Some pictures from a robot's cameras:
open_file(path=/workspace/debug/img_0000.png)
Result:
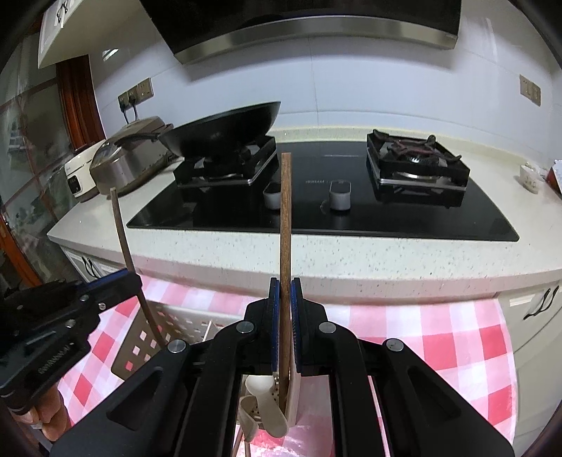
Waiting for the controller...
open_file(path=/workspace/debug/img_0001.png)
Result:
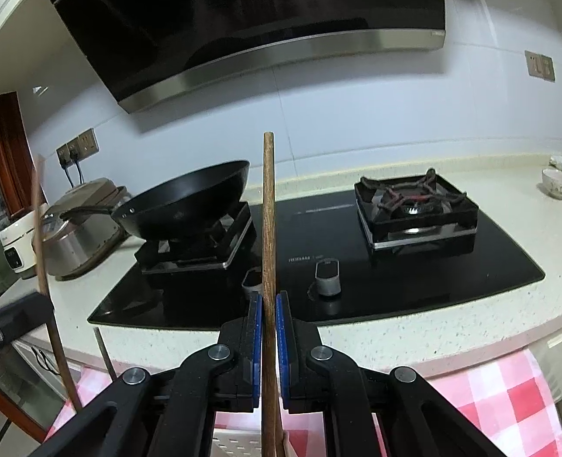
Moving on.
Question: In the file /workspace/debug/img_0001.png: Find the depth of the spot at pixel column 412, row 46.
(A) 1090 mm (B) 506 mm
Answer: (B) 506 mm

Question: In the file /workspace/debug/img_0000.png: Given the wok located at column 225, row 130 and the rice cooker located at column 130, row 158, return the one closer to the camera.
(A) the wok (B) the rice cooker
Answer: (A) the wok

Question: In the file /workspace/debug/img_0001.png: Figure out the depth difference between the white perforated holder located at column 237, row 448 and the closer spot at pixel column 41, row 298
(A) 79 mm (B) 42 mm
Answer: (A) 79 mm

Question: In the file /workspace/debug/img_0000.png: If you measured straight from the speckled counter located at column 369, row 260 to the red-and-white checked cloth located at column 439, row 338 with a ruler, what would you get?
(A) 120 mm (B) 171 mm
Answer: (B) 171 mm

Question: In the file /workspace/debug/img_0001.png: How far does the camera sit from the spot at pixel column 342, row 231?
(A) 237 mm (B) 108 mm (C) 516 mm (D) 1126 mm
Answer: (C) 516 mm

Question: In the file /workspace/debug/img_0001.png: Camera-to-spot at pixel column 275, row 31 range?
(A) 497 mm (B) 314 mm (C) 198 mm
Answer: (A) 497 mm

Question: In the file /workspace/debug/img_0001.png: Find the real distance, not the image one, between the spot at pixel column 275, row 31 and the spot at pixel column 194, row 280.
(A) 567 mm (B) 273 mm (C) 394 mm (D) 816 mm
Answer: (A) 567 mm

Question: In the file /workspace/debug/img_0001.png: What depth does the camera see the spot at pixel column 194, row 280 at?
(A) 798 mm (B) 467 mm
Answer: (B) 467 mm

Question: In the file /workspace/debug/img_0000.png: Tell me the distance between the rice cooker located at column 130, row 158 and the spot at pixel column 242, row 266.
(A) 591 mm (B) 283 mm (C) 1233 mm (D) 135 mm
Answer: (A) 591 mm

